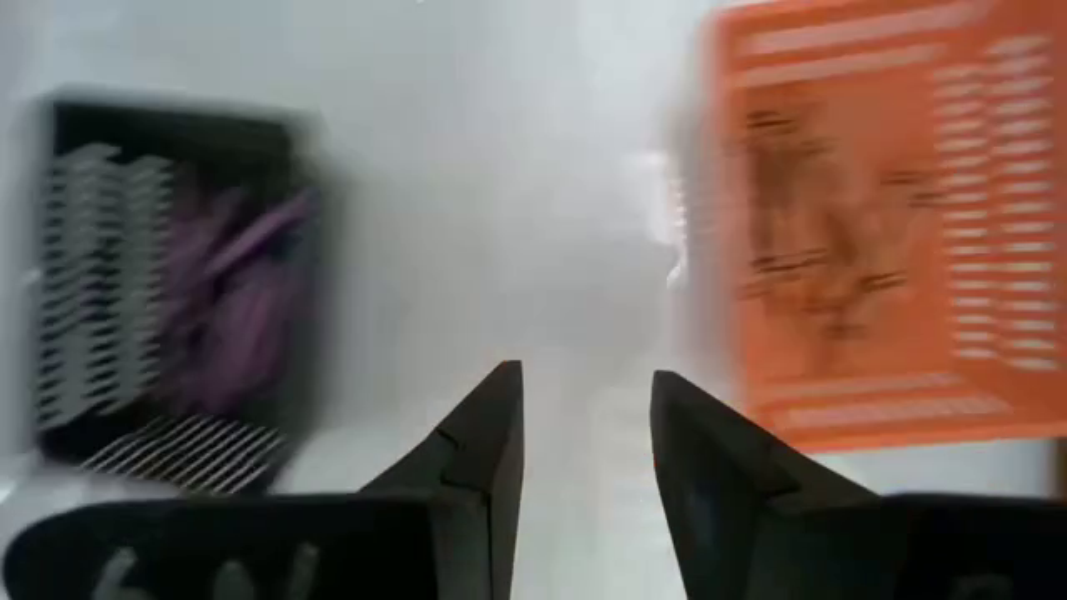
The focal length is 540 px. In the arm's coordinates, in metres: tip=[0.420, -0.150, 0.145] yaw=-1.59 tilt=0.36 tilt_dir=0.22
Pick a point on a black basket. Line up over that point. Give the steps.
Black basket: at (112, 430)
Where the gripper would land: (587, 338)
Offset right in the image ~ -0.216 m
Offset up in the image ~ -0.044 m
Image right, in the arm's axes = (cos(yaw), sin(yaw)) = (cos(-1.59), sin(-1.59)) = (-0.019, -1.000)
Image up, in the arm's axes = (-sin(yaw), cos(yaw)) = (1.000, -0.019)
Move = offset right * image right + offset up * image up = -0.216 * (-0.019, -1.000) + (-0.044) * (1.000, -0.019) = (-0.040, 0.217) m
Goal = tip + move = (0.420, -0.150) + (-0.040, 0.217) = (0.380, 0.067) m
Distance to move = sqrt((-0.040)**2 + 0.217**2) = 0.221 m
Already lined up (within 0.02 m)? 0.221 >= 0.02, so no
